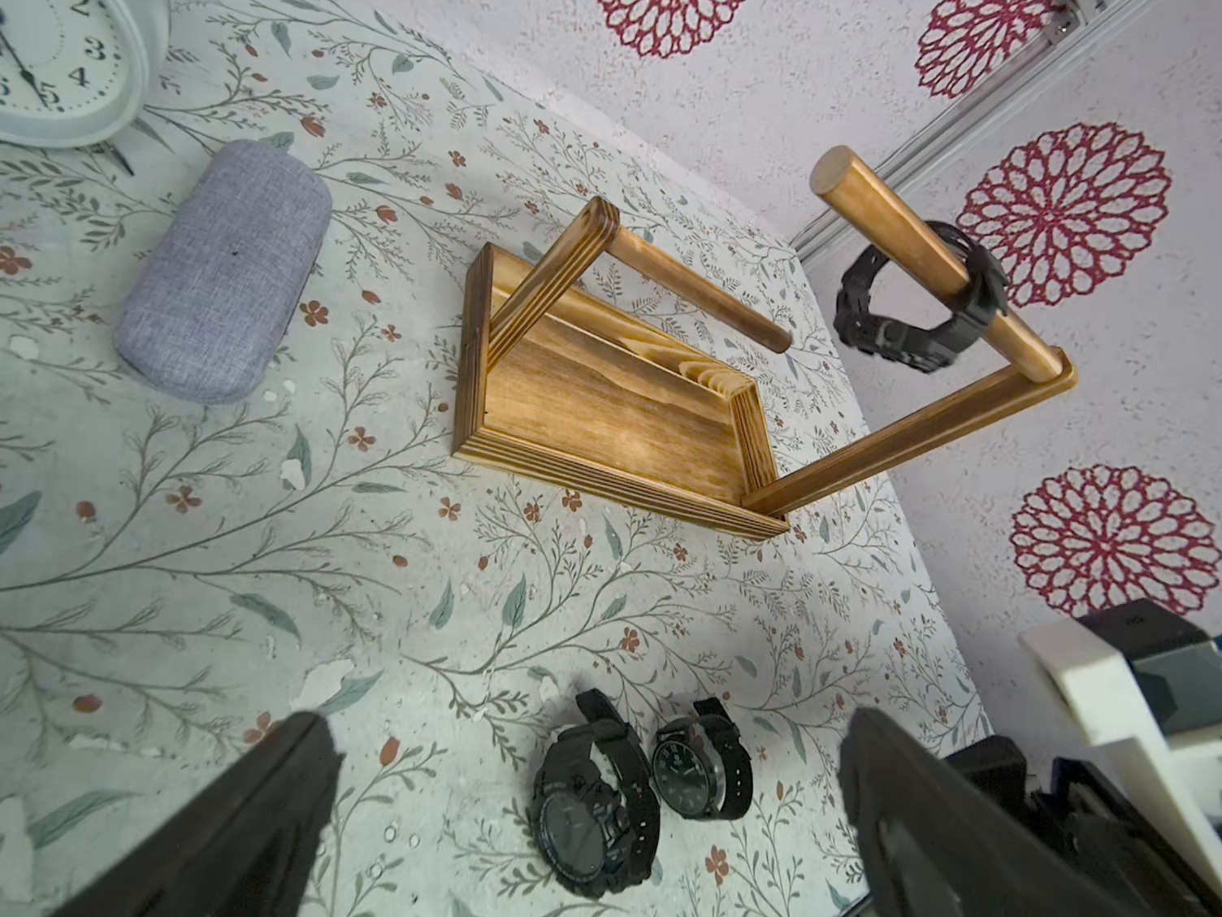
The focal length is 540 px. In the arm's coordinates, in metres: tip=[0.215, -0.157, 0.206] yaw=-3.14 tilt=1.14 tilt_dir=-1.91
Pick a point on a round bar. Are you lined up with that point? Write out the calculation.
Round bar: at (845, 182)
Going straight down, the gripper lands at: (321, 773)
Error right in the picture ≈ 0.093 m
Error up in the picture ≈ 0.184 m
Picture right, in the arm's axes = (cos(yaw), sin(yaw)) = (cos(-3.14), sin(-3.14)) = (-1.000, -0.002)
Picture up, in the arm's axes = (-sin(yaw), cos(yaw)) = (0.002, -1.000)
Move = error right · picture right + error up · picture up = 0.093 · (-1.000, -0.002) + 0.184 · (0.002, -1.000) = (-0.093, -0.184) m
Goal = tip + move = (0.215, -0.157) + (-0.093, -0.184) = (0.122, -0.341) m
Distance to move = √((-0.093)² + (-0.184)²) = 0.206 m
Lined up (within 0.02 m)? 0.206 ≥ 0.02, so no
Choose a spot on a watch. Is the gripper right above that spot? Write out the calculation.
Watch: at (591, 823)
Going straight down, the gripper lands at: (321, 773)
Error right in the picture ≈ 0.122 m
Error up in the picture ≈ -0.017 m
Picture right, in the arm's axes = (cos(yaw), sin(yaw)) = (cos(-3.14), sin(-3.14)) = (-1.000, -0.002)
Picture up, in the arm's axes = (-sin(yaw), cos(yaw)) = (0.002, -1.000)
Move = error right · picture right + error up · picture up = 0.122 · (-1.000, -0.002) + (-0.017) · (0.002, -1.000) = (-0.122, 0.017) m
Goal = tip + move = (0.215, -0.157) + (-0.122, 0.017) = (0.093, -0.140) m
Distance to move = √((-0.122)² + 0.017²) = 0.123 m
Lined up (within 0.02 m)? 0.123 ≥ 0.02, so no
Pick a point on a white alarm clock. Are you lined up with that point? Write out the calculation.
White alarm clock: at (11, 36)
Going straight down, the gripper lands at: (321, 773)
Error right in the picture ≈ -0.195 m
Error up in the picture ≈ 0.239 m
Picture right, in the arm's axes = (cos(yaw), sin(yaw)) = (cos(-3.14), sin(-3.14)) = (-1.000, -0.002)
Picture up, in the arm's axes = (-sin(yaw), cos(yaw)) = (0.002, -1.000)
Move = error right · picture right + error up · picture up = -0.195 · (-1.000, -0.002) + 0.239 · (0.002, -1.000) = (0.195, -0.239) m
Goal = tip + move = (0.215, -0.157) + (0.195, -0.239) = (0.410, -0.396) m
Distance to move = √(0.195² + (-0.239)²) = 0.308 m
Lined up (within 0.02 m)? 0.308 ≥ 0.02, so no
